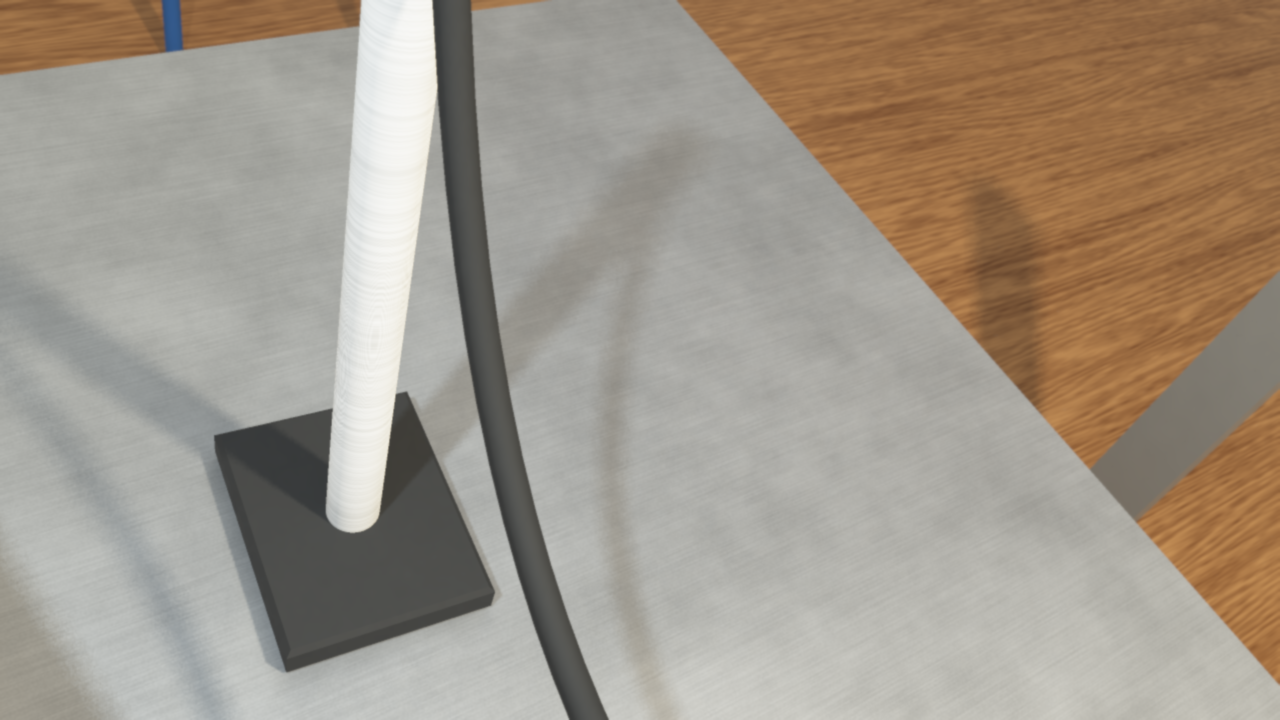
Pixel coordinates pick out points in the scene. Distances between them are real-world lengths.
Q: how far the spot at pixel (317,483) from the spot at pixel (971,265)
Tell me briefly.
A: They're about 186 centimetres apart.
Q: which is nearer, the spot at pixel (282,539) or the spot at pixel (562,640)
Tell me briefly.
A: The spot at pixel (562,640) sits closer.
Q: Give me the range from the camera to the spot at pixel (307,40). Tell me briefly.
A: It's roughly 63 centimetres from the lens.
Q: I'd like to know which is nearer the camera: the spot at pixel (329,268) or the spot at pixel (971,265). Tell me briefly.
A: The spot at pixel (329,268), I think.
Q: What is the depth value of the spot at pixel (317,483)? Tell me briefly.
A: 44 centimetres from the camera.
